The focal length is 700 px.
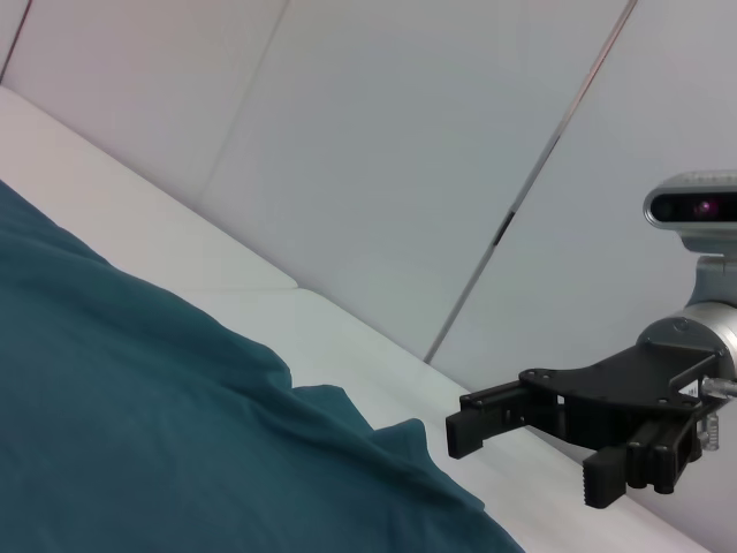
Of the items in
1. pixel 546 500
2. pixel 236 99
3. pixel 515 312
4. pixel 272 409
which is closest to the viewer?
pixel 272 409

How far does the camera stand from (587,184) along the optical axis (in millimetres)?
749

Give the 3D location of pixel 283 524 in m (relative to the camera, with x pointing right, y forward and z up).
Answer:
(-0.041, 0.379, -0.131)

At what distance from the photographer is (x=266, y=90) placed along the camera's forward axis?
0.89 meters

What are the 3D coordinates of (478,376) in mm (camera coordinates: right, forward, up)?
(134, 801, -109)

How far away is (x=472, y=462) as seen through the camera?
0.60 metres

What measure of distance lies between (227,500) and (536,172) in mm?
527

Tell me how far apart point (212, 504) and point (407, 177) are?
0.53 m

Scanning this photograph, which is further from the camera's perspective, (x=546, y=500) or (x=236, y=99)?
(x=236, y=99)

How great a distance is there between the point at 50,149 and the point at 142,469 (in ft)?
2.03

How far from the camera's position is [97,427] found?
376mm

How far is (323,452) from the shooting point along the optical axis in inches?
18.46

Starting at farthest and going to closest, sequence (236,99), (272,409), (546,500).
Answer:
(236,99) → (546,500) → (272,409)

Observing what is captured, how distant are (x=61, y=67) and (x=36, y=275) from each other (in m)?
0.63

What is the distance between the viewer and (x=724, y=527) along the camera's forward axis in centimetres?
71.8

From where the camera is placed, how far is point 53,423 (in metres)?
0.36

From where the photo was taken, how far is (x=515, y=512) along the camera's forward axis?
1.811 ft

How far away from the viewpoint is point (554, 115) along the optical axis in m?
0.76

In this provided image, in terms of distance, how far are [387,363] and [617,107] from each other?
36.0 cm

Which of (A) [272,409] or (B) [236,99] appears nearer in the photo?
(A) [272,409]

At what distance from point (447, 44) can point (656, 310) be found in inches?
14.62

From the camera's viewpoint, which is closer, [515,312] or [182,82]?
[515,312]

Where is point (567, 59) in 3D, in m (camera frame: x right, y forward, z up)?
(0.220, 0.754, 0.237)
